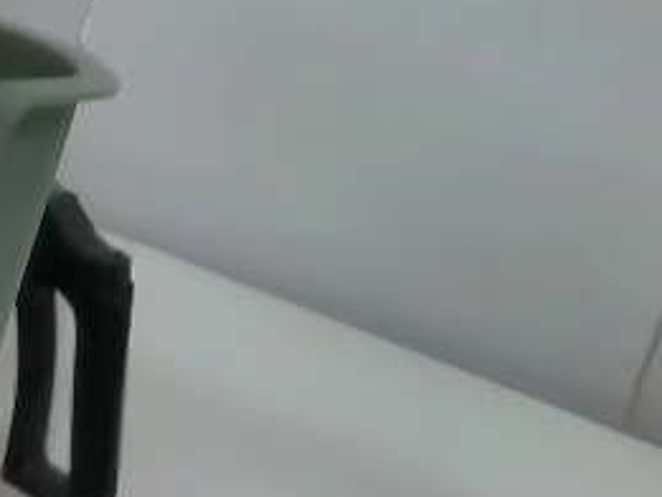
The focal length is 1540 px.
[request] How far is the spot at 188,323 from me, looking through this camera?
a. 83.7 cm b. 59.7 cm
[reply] a
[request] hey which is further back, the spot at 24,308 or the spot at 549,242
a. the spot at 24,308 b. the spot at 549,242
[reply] b
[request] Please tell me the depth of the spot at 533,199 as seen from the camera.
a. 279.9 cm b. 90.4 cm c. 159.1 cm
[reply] b
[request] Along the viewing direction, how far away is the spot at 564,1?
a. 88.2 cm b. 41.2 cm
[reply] a
